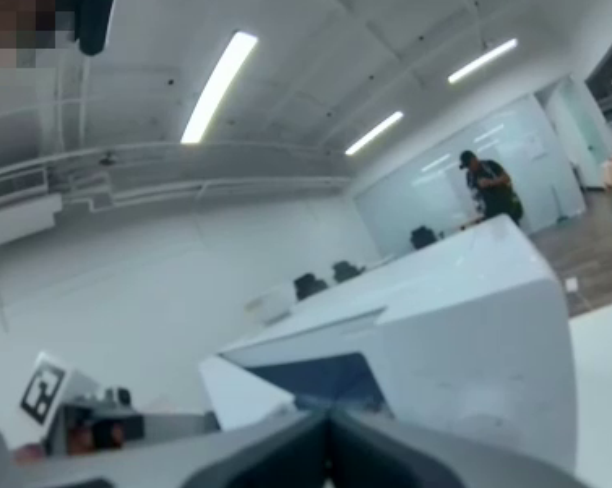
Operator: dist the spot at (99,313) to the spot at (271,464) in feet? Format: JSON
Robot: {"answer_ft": 10.7}
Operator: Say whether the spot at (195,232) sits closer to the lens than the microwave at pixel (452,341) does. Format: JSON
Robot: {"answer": false}
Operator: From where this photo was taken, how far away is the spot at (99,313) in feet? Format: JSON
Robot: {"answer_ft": 7.4}
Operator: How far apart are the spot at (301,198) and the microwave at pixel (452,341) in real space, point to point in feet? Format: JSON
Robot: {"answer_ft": 16.8}
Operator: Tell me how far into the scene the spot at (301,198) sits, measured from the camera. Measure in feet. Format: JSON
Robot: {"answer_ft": 16.8}
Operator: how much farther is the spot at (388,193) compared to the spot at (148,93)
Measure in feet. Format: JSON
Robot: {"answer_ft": 9.9}
